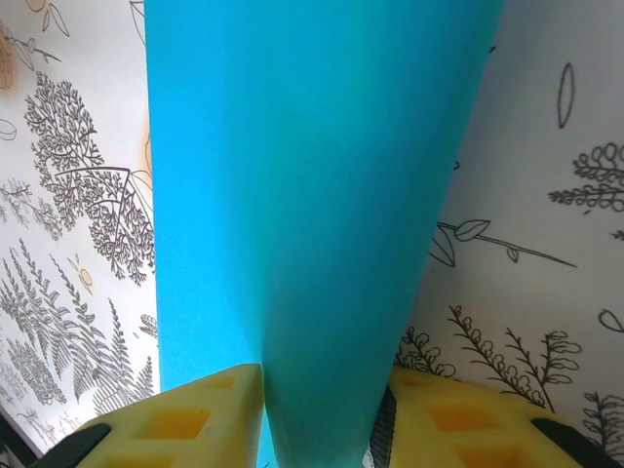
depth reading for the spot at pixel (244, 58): 8 centimetres
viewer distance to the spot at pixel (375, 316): 7 centimetres
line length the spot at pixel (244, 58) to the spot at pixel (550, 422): 9 centimetres
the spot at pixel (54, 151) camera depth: 14 centimetres
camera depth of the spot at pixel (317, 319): 8 centimetres
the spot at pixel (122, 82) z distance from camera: 10 centimetres
